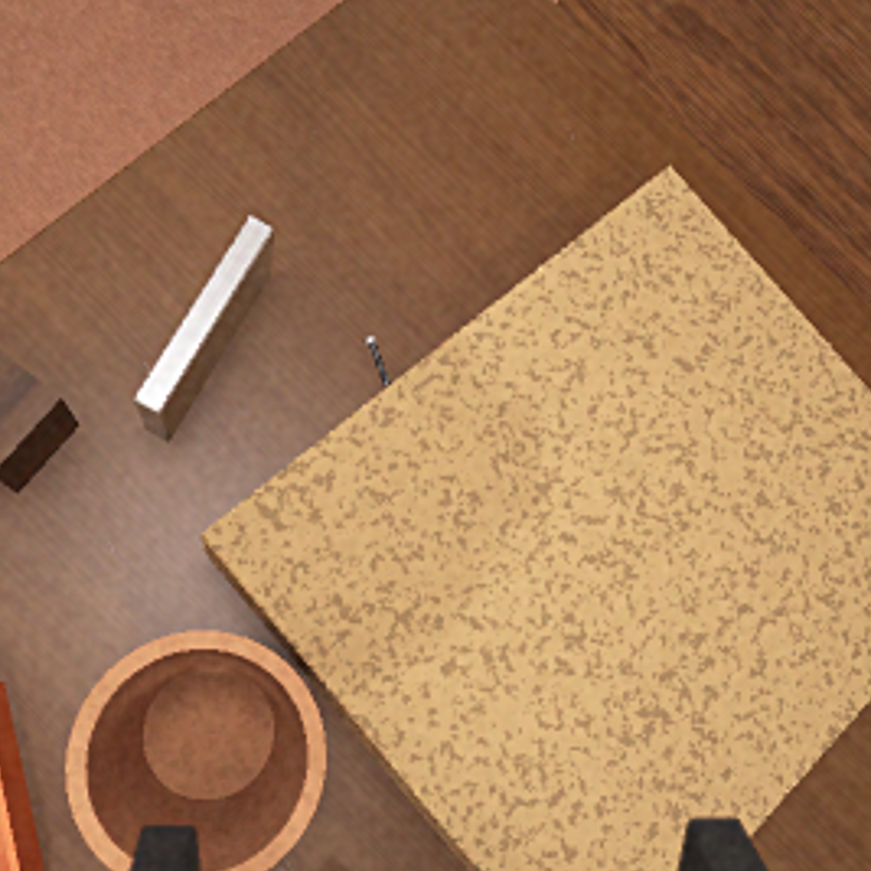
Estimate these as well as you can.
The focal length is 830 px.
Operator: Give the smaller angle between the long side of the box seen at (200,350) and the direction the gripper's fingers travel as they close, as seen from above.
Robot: roughly 62 degrees
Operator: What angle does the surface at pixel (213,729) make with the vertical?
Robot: roughly 90 degrees
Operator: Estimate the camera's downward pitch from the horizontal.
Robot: roughly 70 degrees
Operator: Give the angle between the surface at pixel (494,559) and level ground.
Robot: roughly 0 degrees
